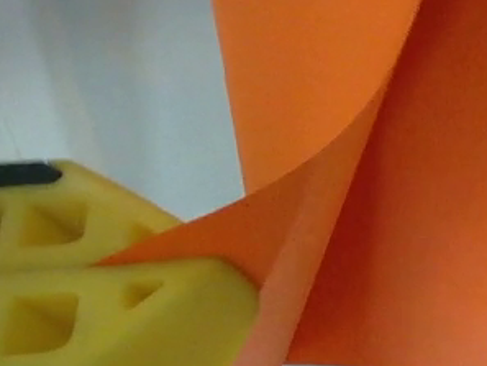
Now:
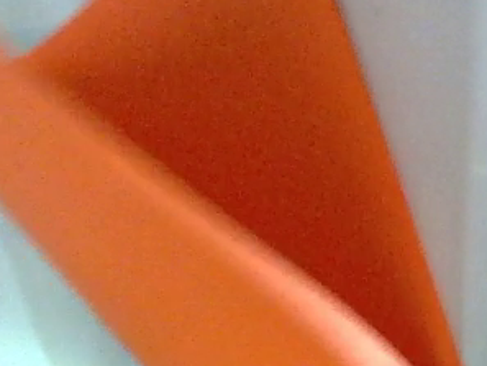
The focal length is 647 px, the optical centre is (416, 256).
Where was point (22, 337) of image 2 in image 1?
[23, 78]
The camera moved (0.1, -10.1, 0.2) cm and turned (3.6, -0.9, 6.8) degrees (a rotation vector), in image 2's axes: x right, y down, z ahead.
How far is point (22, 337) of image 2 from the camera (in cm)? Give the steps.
In image 1: (23, 78)
Lens distortion: too large to triangulate
Depth ~ 37.9 cm
